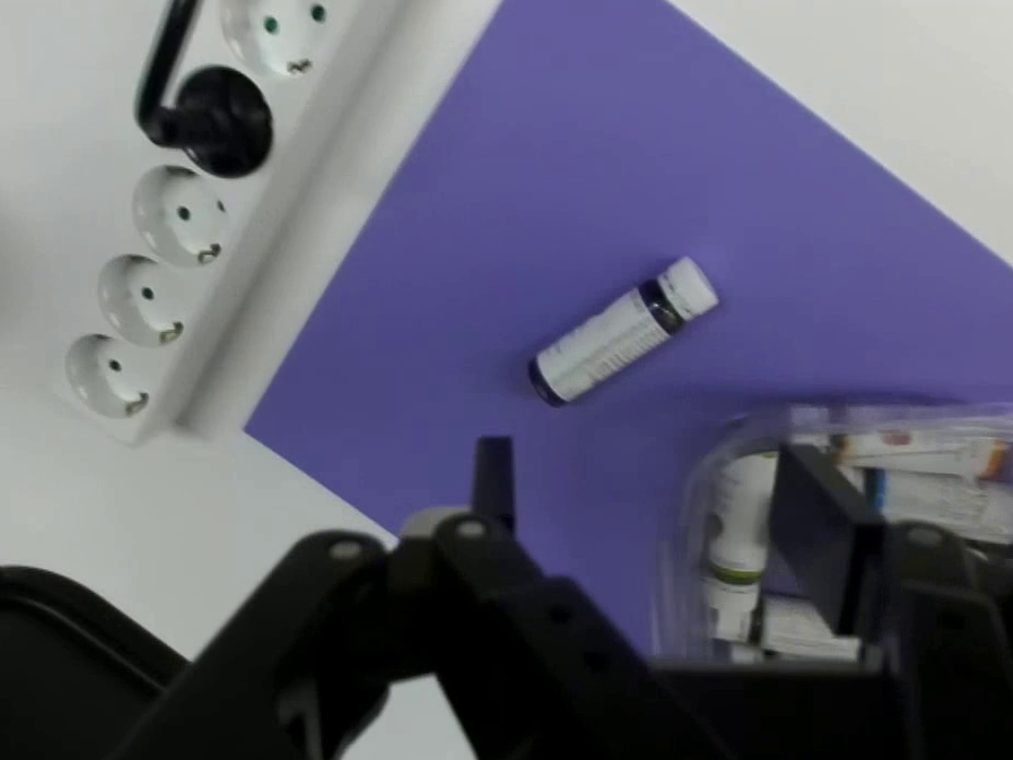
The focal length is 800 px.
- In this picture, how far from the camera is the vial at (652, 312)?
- 30.8cm
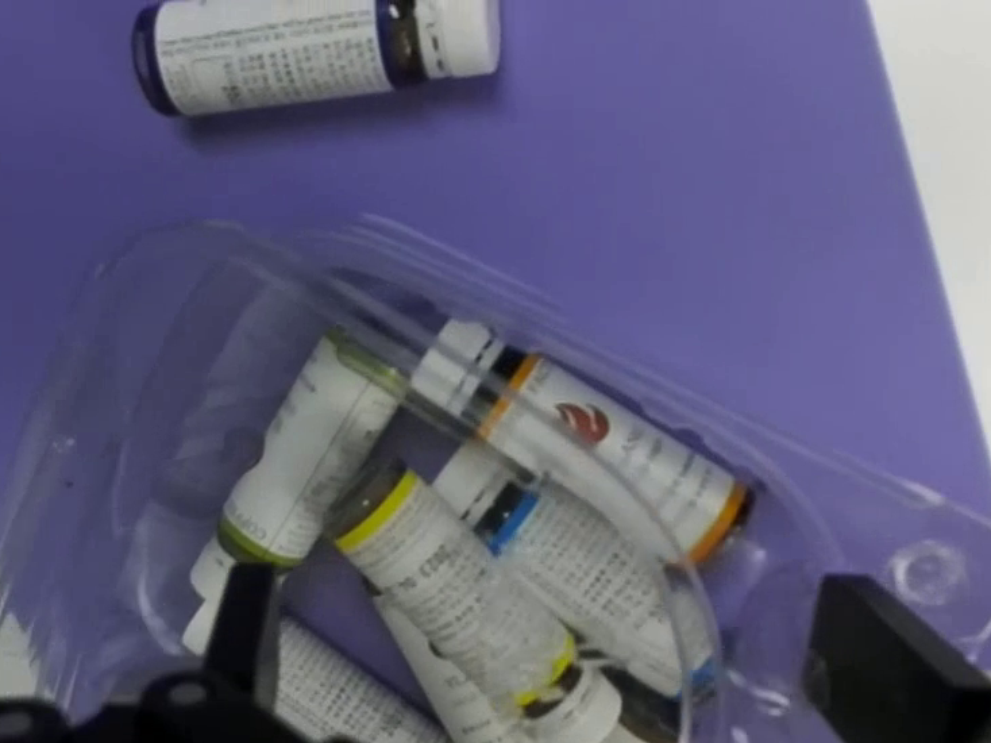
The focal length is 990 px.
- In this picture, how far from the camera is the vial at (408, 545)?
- 21.9cm
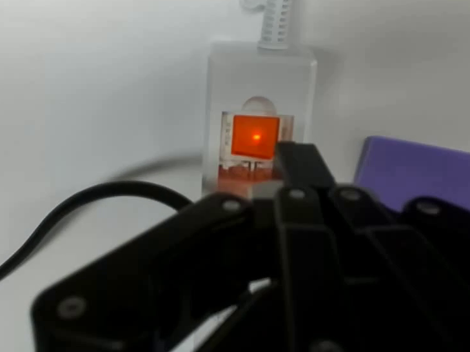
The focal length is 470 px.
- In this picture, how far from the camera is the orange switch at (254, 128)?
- 21.9cm
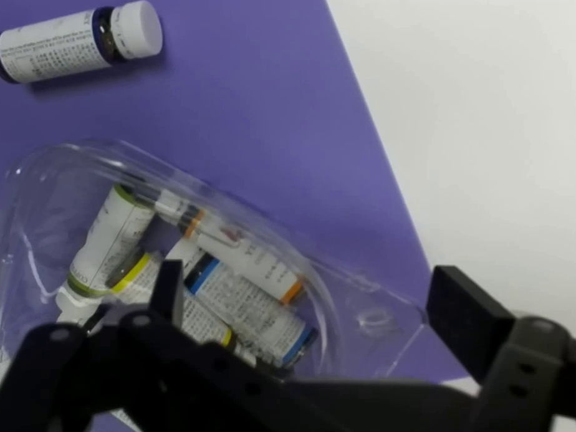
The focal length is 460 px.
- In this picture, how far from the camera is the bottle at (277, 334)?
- 21.2cm
